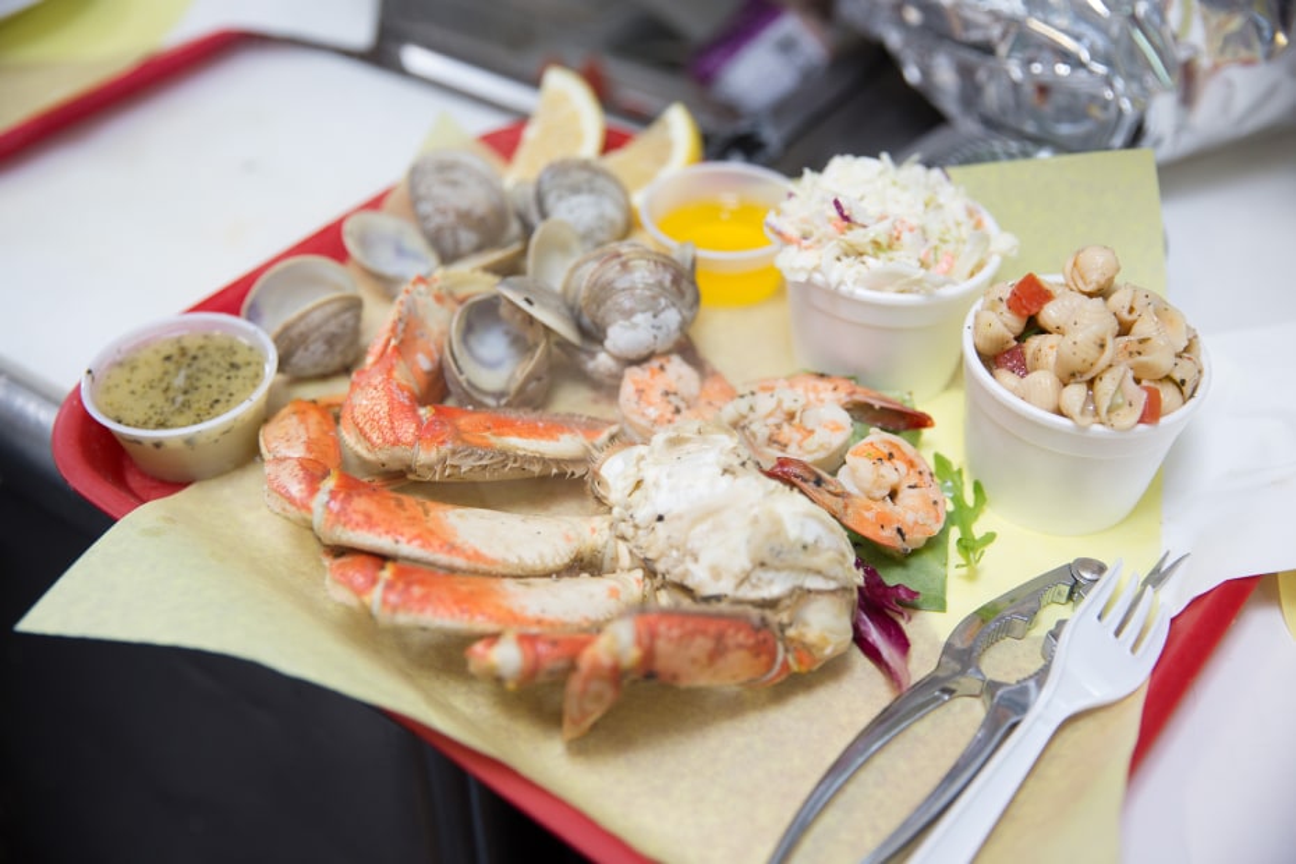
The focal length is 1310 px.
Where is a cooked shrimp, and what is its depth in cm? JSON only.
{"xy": [850, 400], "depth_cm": 50.7}
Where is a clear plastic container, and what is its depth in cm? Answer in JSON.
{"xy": [198, 436], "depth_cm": 48.6}
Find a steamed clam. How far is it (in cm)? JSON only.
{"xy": [606, 297], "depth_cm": 52.6}
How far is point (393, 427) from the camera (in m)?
0.482
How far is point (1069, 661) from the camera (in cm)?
42.9
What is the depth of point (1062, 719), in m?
0.418
